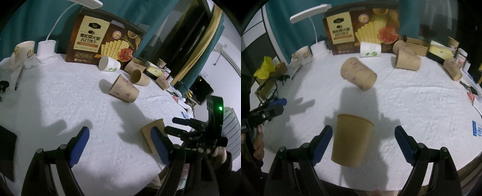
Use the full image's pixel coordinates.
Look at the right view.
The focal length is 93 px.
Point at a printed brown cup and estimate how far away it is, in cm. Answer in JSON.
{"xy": [358, 73], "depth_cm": 22.1}
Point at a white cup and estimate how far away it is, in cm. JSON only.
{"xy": [370, 49], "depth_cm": 32.4}
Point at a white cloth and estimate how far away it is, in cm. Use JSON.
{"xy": [414, 105], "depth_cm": 20.5}
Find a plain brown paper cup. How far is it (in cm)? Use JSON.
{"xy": [352, 138], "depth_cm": 11.7}
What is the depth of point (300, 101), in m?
0.261
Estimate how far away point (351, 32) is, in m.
0.317
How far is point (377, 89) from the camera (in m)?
0.251
